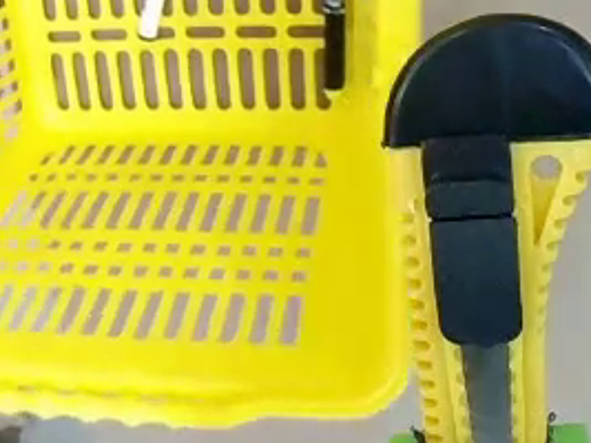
Distance of the basket at pixel [65, 229] from the lens? ~38.9 cm
What is the depth value of the utility knife at pixel [490, 357]? ~12.3 cm
is the spot at [481, 315] further away than 20 cm from cam
Reply YES or NO. NO
Find the distance between the spot at [384, 355] and the camera. ~29.2 cm
The spot at [151, 29] is how far from the camera? ~41.3 cm
From the viewpoint of this shot, is the spot at [23, 63] under 90 cm away? Reply YES or NO. YES
